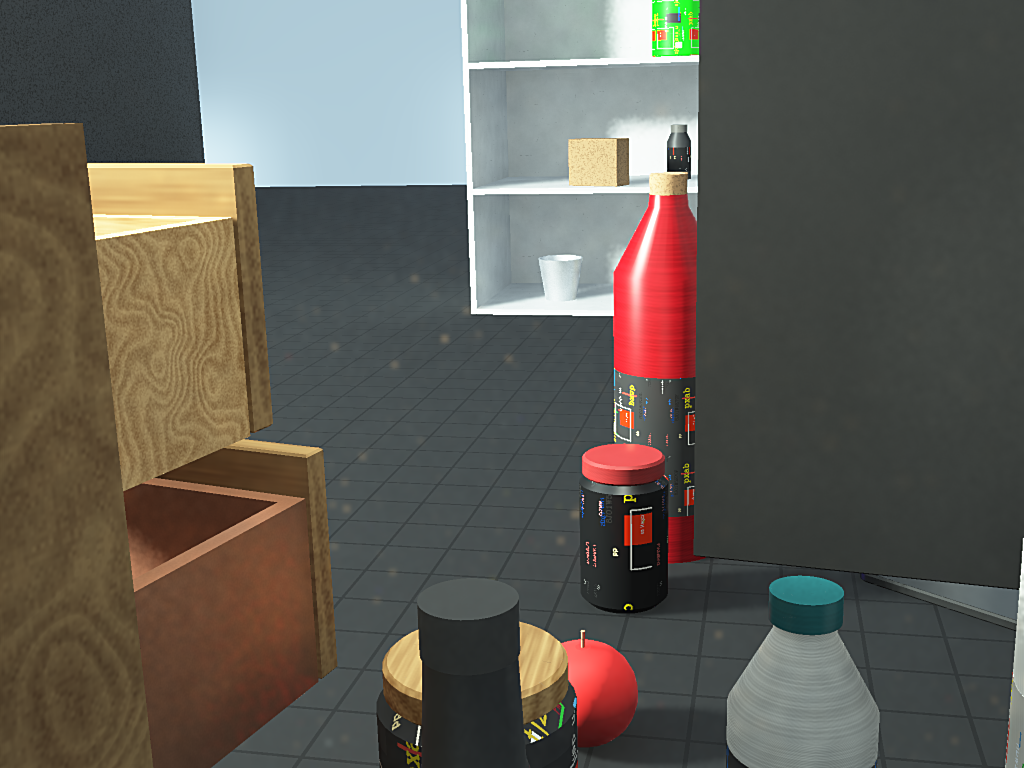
Q: Which is at a greater distance from the camera, pixel 56,433 or pixel 651,499? Reply in plain English.
A: From the camera's viewpoint, the farther of pixel 56,433 and pixel 651,499 is pixel 651,499.
Q: How far are pixel 707,215 and the jar located at 624,528 from each other? Reply in plain English.
A: Pixel 707,215 and the jar located at 624,528 are 33 centimetres apart.
Q: Estimate the camera's range to the jar located at 624,528. Reply in plain English.
A: The camera sees the jar located at 624,528 at a depth of 85 centimetres.
